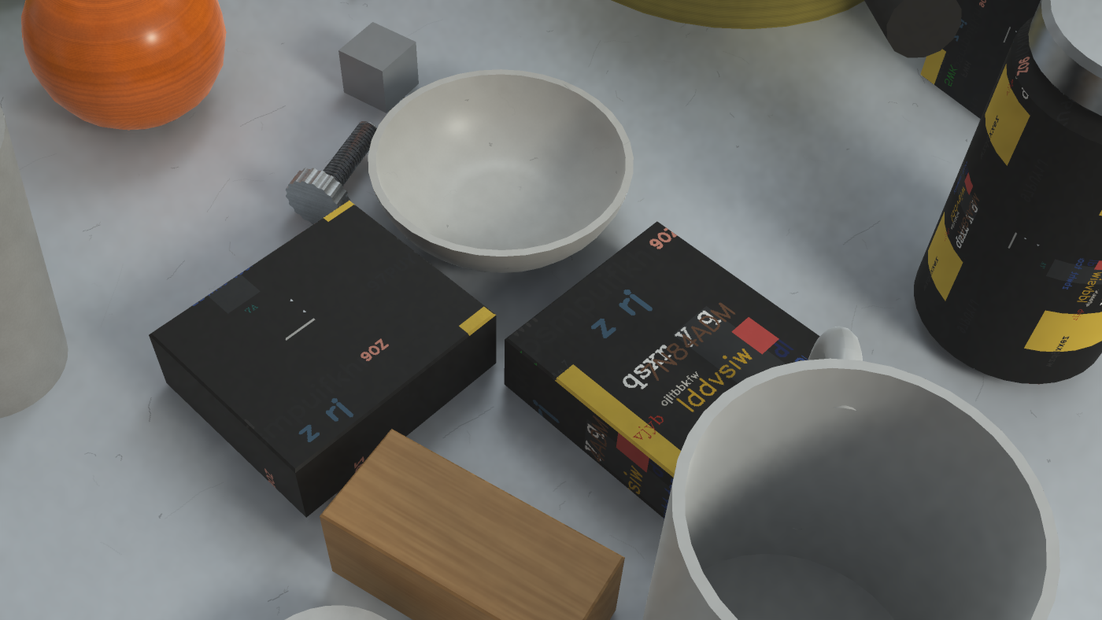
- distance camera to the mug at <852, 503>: 356 millimeters
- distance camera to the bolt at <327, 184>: 458 millimeters
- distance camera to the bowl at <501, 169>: 493 millimeters
